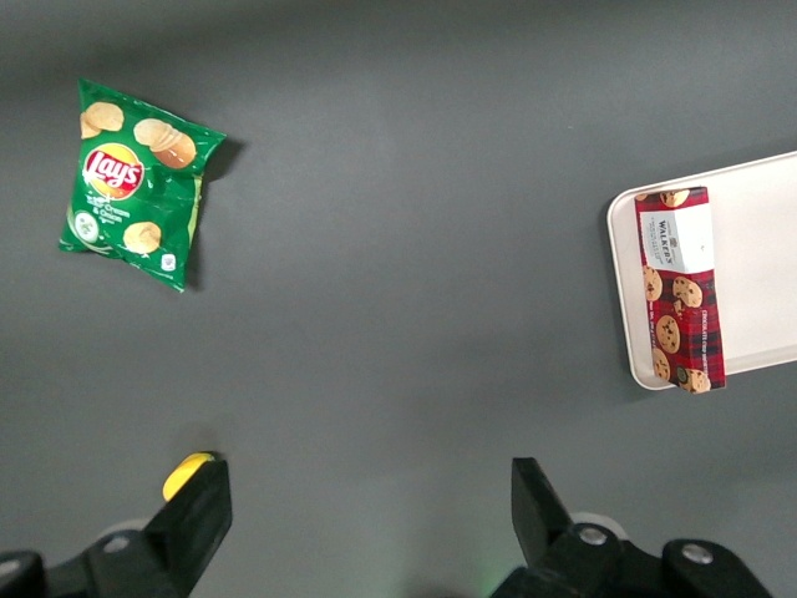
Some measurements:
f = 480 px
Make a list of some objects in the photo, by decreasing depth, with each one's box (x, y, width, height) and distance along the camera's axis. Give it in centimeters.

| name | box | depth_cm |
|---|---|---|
| white tray | [608, 152, 189, 238] | 60.7 |
| green chip bag | [59, 80, 166, 212] | 57.5 |
| red cookie package | [635, 187, 91, 207] | 54.0 |

